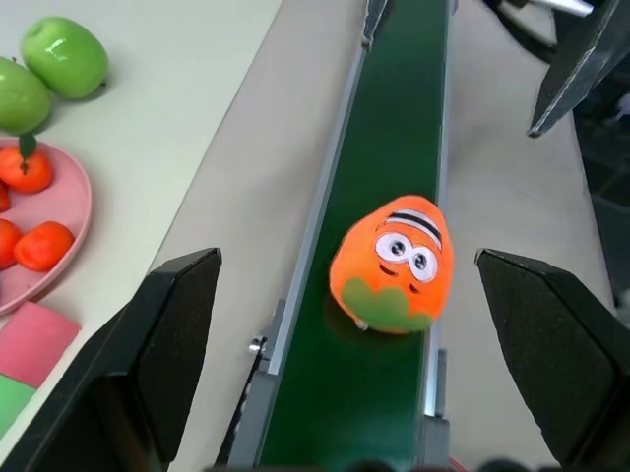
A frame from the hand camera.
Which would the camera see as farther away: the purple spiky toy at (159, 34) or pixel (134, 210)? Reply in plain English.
I'd need a view that shows the purple spiky toy, and this one doesn't.
